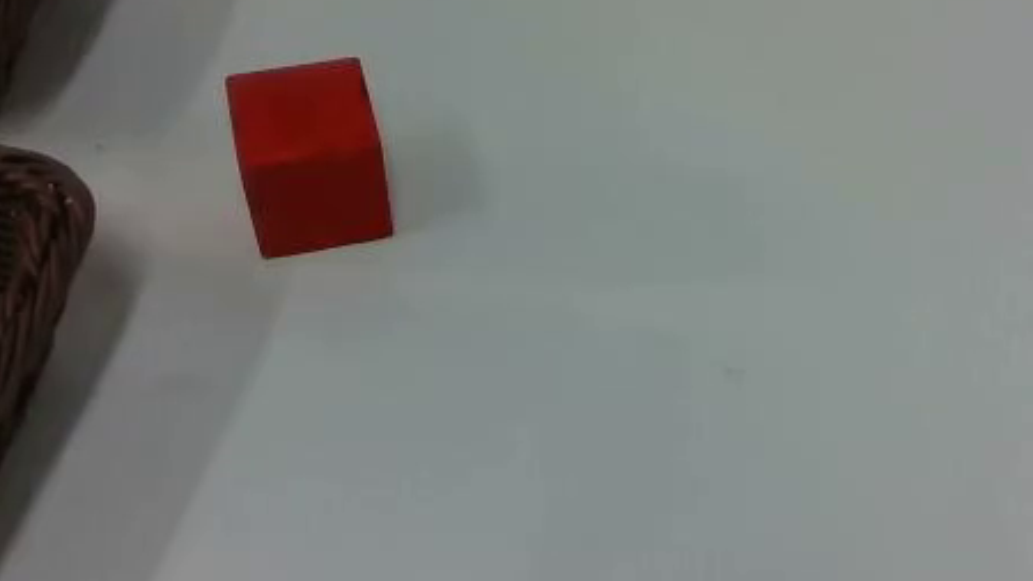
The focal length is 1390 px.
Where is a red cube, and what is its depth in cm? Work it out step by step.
Pixel: (308, 150)
Edge pixels: (295, 67), (324, 246)
Span in pixels = √((324 − 295)² + (246 − 67)²) = 181 px
Physical span ≈ 6.6 cm
Distance from the camera = focal length × physical span ÷ span in pixels = 1390 × 6.6 ÷ 181 = 50.7 cm
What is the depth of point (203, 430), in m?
0.467
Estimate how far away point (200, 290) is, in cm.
50.7
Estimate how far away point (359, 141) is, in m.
0.490
